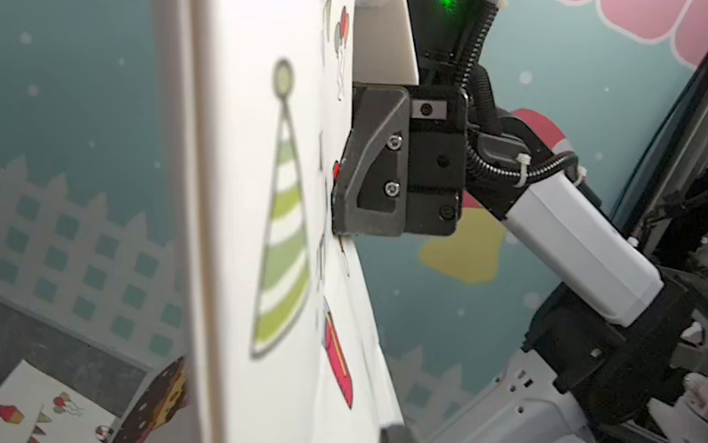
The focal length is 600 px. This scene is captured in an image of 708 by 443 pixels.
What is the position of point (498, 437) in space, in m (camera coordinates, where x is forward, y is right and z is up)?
(0.558, 0.121, -0.168)

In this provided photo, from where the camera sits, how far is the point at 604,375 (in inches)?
20.78

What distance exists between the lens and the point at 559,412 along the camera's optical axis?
1.790 ft

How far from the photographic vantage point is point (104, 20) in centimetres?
71.9

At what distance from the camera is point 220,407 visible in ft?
0.207

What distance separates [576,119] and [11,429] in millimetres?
719

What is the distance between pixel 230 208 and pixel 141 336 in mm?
869

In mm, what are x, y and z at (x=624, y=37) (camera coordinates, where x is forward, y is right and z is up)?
(740, 329, 215)

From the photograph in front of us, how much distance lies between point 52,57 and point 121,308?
1.116 ft

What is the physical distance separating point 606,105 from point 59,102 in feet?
2.317

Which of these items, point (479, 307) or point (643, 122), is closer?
point (643, 122)

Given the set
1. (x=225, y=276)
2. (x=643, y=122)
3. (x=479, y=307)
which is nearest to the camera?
(x=225, y=276)

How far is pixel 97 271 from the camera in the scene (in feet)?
2.722

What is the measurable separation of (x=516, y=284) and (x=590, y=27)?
12.80 inches

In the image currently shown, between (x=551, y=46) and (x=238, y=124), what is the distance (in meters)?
0.754

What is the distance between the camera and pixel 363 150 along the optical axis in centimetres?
25.8

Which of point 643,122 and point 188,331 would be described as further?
point 643,122

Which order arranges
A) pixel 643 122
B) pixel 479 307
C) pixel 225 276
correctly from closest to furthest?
pixel 225 276, pixel 643 122, pixel 479 307

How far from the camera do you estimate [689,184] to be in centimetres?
77.2

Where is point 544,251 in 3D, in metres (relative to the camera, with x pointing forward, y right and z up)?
(0.453, 0.135, -0.017)

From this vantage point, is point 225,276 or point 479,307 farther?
point 479,307

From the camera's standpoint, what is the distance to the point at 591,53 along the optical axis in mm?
745

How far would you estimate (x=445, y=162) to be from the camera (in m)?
0.297
